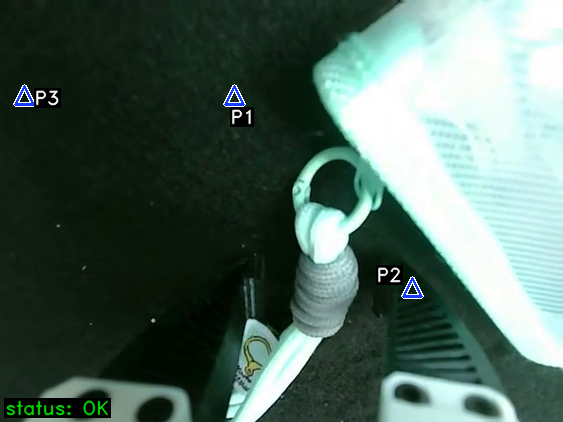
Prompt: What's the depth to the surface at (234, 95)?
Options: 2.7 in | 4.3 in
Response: 4.3 in

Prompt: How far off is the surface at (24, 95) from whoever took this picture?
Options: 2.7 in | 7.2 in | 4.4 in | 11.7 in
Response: 4.4 in

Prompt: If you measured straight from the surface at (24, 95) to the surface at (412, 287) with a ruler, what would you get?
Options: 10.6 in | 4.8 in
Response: 4.8 in

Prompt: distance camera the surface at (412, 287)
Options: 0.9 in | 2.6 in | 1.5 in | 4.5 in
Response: 4.5 in

